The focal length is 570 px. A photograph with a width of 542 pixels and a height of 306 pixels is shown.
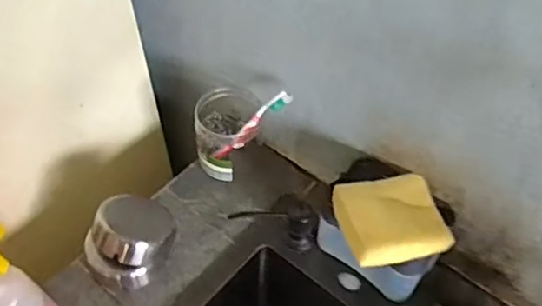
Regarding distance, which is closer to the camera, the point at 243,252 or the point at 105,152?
the point at 243,252

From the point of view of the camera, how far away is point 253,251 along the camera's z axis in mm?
721

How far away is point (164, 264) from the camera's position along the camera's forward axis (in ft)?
2.345

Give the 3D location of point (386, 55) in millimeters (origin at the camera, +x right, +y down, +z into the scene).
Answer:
(118, -100, 588)

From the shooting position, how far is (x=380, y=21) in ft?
1.847

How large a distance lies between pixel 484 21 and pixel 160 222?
0.427 metres

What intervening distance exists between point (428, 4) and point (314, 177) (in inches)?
13.60

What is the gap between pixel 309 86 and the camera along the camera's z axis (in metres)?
0.705

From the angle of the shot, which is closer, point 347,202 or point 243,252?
point 347,202

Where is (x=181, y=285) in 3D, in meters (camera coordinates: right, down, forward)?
(-0.109, 0.161, 0.697)

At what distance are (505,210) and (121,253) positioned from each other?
432 mm

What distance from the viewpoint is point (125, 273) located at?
2.270ft

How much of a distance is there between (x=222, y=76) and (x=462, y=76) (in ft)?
1.169

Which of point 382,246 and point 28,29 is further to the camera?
point 28,29

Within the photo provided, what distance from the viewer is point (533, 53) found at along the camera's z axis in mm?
468

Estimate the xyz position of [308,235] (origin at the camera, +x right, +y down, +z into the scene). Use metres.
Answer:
(0.048, 0.105, 0.736)

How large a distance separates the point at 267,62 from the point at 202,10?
0.114 m

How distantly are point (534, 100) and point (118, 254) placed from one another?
1.560 ft

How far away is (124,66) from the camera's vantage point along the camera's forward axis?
786 mm

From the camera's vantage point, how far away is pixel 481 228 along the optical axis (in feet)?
2.074

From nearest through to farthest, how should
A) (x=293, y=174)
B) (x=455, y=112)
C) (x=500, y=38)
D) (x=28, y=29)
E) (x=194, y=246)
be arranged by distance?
(x=500, y=38) < (x=455, y=112) < (x=28, y=29) < (x=194, y=246) < (x=293, y=174)

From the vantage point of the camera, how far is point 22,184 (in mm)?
768

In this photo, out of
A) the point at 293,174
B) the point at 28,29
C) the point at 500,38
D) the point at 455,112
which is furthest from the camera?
the point at 293,174
